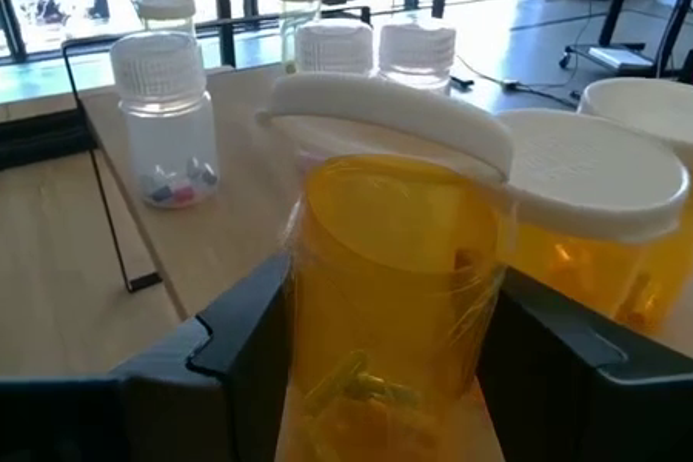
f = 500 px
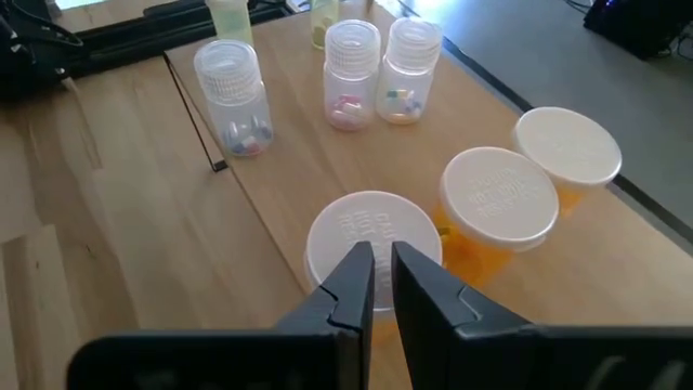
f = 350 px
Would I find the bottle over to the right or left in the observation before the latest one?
left
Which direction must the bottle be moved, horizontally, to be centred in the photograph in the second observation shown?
right
